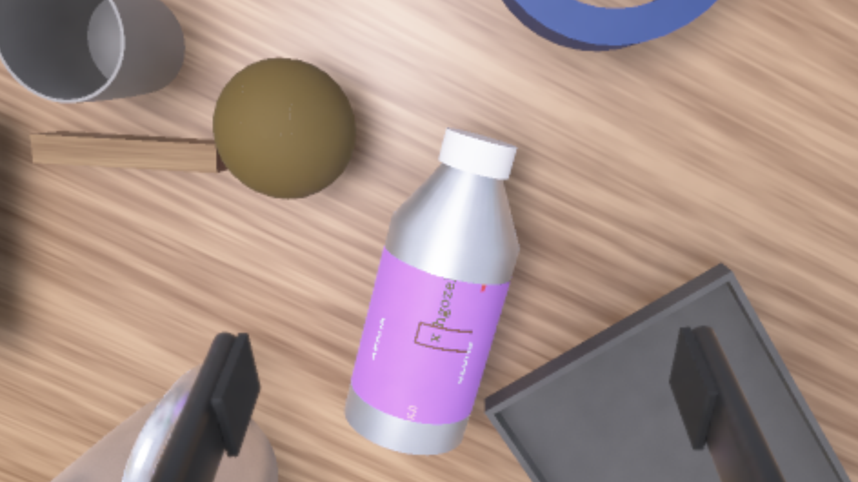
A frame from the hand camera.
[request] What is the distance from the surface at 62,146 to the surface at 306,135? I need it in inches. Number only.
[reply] 4.6
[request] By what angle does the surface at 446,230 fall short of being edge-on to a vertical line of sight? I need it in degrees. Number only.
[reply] 59
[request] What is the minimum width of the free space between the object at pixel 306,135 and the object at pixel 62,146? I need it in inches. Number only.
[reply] 0.2
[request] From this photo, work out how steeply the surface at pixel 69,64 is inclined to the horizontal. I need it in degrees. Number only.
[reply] 86
